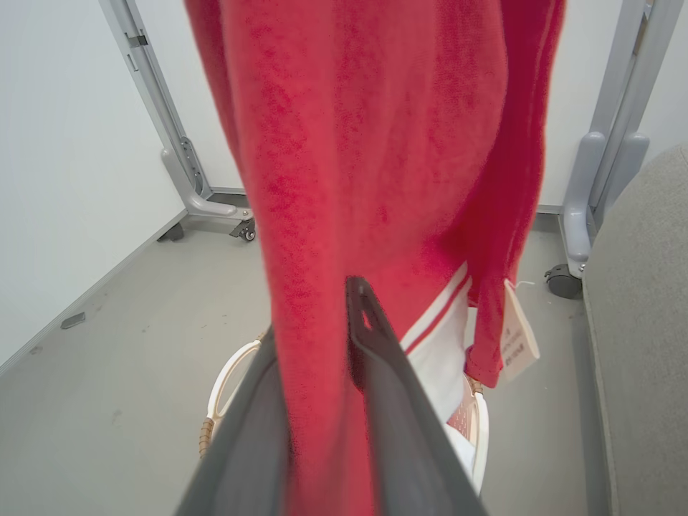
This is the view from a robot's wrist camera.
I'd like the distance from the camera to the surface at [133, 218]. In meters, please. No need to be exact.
Close to 0.80 m.

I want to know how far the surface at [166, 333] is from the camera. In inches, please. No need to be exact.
The depth is 29 in.

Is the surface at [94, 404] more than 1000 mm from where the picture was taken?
no

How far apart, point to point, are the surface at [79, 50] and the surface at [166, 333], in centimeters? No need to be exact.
It comes to 60 cm.

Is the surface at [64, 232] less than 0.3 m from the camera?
no

